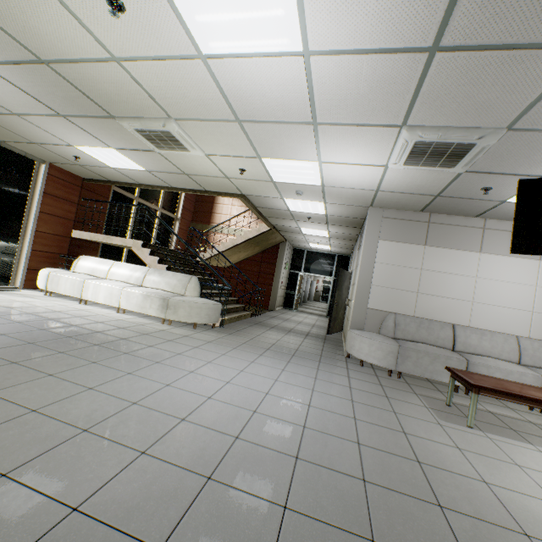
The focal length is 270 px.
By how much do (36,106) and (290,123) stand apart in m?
3.91

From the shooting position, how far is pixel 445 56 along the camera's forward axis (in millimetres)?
2131

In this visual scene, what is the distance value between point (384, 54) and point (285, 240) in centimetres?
1028

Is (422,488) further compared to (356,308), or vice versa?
(356,308)

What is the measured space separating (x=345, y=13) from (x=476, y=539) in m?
3.55

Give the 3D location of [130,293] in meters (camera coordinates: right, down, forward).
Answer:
(-3.07, 0.49, 5.94)

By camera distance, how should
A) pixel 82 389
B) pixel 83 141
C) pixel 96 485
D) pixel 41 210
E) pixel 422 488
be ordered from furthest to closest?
pixel 41 210, pixel 83 141, pixel 82 389, pixel 422 488, pixel 96 485

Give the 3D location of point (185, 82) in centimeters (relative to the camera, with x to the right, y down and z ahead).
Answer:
(-94, -207, 298)

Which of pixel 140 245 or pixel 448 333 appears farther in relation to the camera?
pixel 140 245

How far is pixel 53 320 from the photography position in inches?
181

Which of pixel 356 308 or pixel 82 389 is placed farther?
pixel 356 308

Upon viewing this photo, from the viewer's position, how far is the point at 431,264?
18.4ft

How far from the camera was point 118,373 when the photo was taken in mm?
3002

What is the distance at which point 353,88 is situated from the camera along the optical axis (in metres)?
2.63

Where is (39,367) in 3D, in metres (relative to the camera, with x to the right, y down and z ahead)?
(-2.40, 1.00, 2.81)

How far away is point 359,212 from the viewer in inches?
256

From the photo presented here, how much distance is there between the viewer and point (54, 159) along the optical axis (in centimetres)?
662

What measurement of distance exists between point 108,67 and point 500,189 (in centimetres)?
546

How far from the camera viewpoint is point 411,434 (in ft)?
9.25

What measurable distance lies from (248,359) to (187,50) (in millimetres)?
3966

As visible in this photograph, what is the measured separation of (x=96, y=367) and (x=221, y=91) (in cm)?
342

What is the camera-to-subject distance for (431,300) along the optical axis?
555 cm

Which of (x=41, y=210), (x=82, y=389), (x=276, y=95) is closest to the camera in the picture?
(x=82, y=389)
